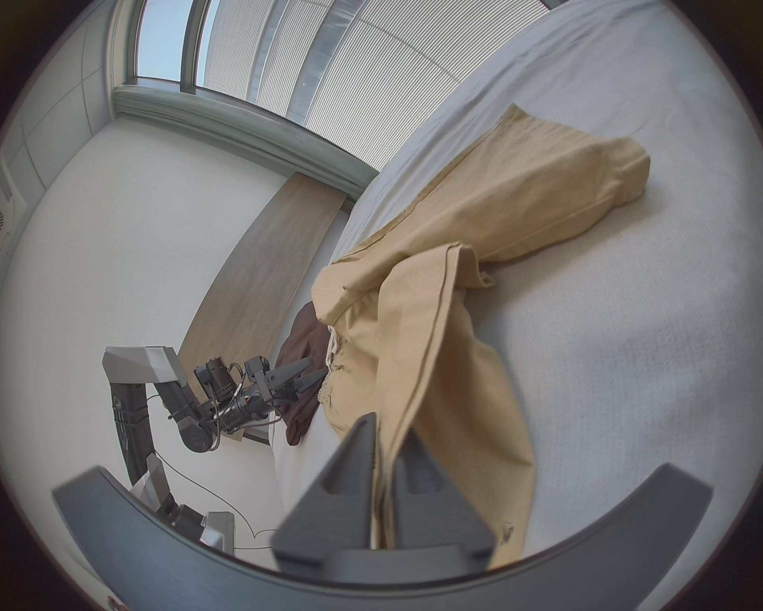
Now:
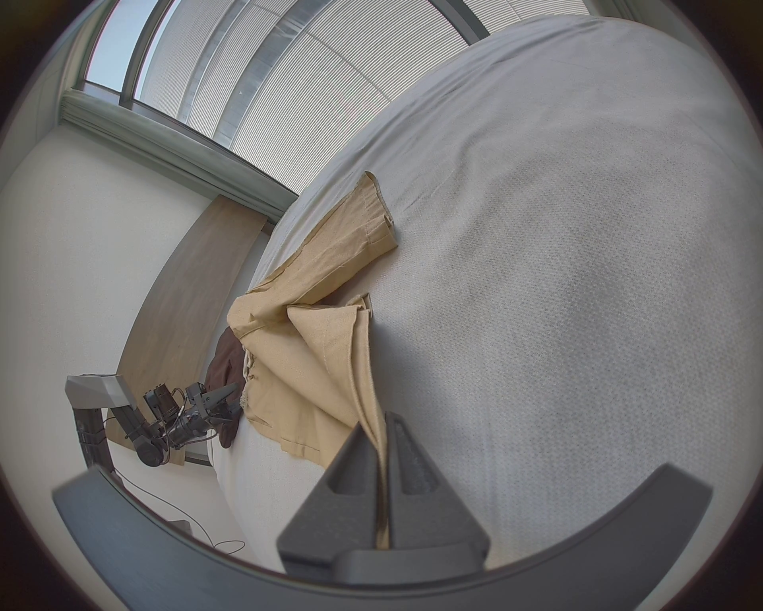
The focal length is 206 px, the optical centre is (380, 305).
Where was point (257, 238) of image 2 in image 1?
[336, 215]
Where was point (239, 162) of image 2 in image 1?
[315, 138]
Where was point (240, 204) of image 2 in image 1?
[318, 181]
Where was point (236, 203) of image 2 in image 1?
[314, 180]
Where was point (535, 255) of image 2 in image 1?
out of view
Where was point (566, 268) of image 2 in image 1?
out of view
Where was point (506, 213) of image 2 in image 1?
out of view
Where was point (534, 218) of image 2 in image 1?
out of view
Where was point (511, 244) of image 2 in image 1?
out of view
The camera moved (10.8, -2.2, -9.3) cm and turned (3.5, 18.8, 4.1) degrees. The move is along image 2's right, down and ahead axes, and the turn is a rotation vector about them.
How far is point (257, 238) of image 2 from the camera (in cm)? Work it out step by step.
In image 1: (336, 215)
Lens distortion: too large to triangulate
Depth ≈ 121.3 cm
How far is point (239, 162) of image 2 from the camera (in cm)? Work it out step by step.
In image 1: (315, 138)
Lens distortion: too large to triangulate
Depth ≈ 93.7 cm
